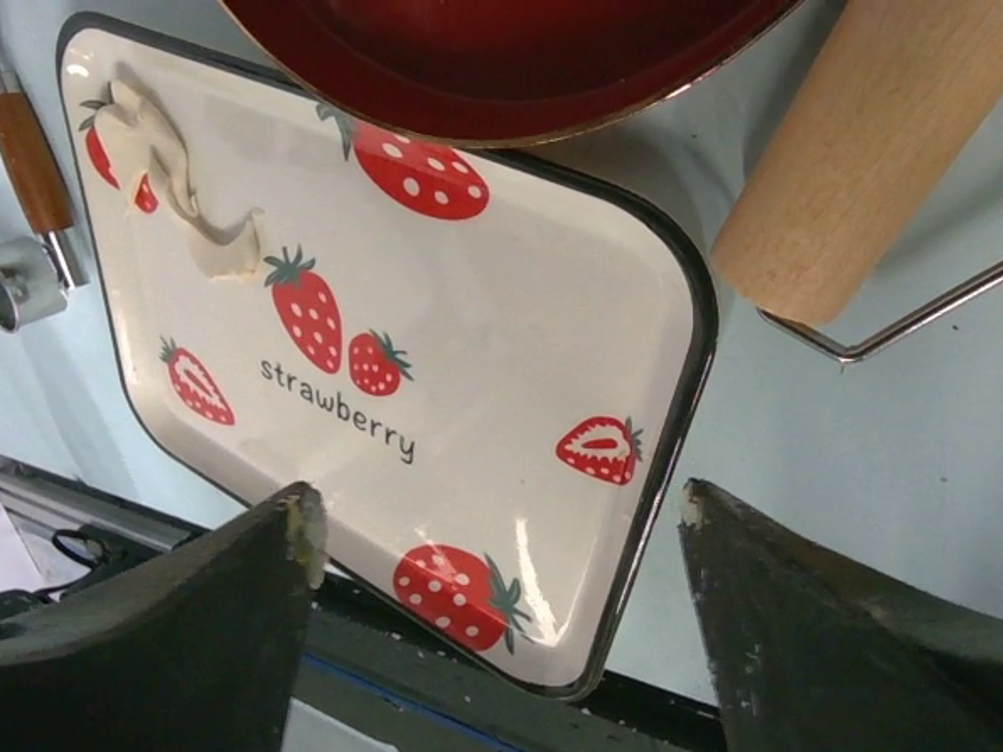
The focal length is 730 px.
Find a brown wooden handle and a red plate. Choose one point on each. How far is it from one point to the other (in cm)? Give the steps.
Brown wooden handle: pixel (921, 59), depth ~ 15.4 cm
Red plate: pixel (464, 71), depth ~ 25.1 cm
Gap across the image ~ 11.2 cm
Depth gap = 25.1 - 15.4 = 9.7 cm
Distance = sqrt(gap across the image**2 + depth gap**2) = sqrt(11.2**2 + 9.7**2) = 14.8 cm
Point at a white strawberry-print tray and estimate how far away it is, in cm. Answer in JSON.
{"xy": [415, 312], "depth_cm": 31.7}
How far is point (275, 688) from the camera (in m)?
0.12
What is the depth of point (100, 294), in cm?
47.5
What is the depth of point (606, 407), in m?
0.28
